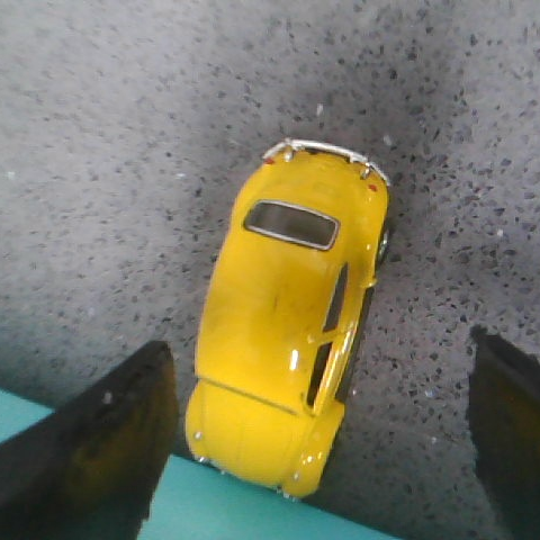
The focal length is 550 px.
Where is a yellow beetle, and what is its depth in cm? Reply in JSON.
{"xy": [308, 235], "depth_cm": 14.4}
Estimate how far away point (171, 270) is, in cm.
19.4
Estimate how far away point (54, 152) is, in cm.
20.5
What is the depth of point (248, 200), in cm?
15.5
